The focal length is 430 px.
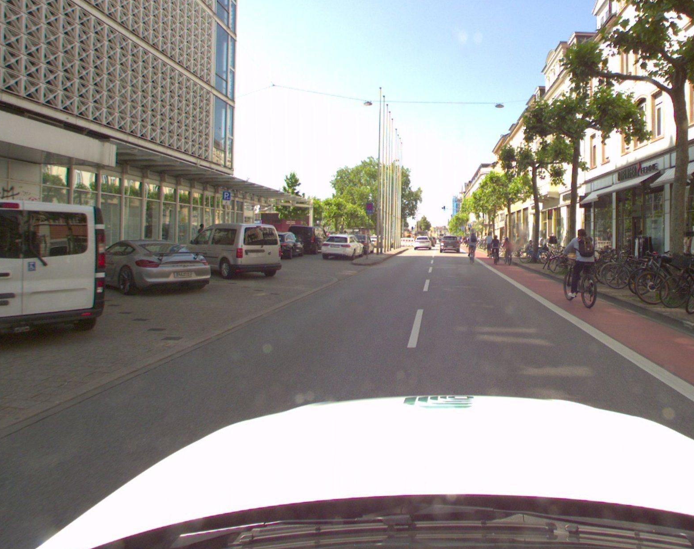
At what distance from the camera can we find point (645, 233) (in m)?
18.3

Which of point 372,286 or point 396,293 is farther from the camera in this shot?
point 372,286

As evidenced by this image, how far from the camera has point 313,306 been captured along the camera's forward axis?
1017cm

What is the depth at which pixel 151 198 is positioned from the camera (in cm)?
2758

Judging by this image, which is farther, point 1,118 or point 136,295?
point 1,118

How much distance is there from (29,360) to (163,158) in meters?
15.6

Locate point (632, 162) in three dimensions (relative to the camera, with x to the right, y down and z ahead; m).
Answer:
(14.81, -5.67, 19.56)

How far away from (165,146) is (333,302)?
15.1m

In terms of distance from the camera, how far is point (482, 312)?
837 centimetres

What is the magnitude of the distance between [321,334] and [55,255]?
3.74 metres

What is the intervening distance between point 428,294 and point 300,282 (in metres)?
4.89

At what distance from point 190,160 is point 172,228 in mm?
3618

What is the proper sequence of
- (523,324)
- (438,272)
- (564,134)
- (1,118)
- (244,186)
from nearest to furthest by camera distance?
(523,324) → (1,118) → (564,134) → (438,272) → (244,186)

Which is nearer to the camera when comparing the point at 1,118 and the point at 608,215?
the point at 1,118

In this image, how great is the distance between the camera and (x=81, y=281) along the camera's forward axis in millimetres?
7049

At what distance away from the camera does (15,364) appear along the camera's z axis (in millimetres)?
6128

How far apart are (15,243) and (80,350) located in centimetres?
159

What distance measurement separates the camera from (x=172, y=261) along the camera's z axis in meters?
11.2

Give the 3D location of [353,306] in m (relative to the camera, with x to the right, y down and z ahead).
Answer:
(0.25, 0.69, 9.97)

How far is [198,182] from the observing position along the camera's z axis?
26.4 meters

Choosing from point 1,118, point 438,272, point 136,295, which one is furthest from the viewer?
point 438,272

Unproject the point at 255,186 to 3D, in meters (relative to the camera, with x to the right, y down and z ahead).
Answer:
(-5.54, -5.63, 29.02)

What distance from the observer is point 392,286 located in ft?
44.0
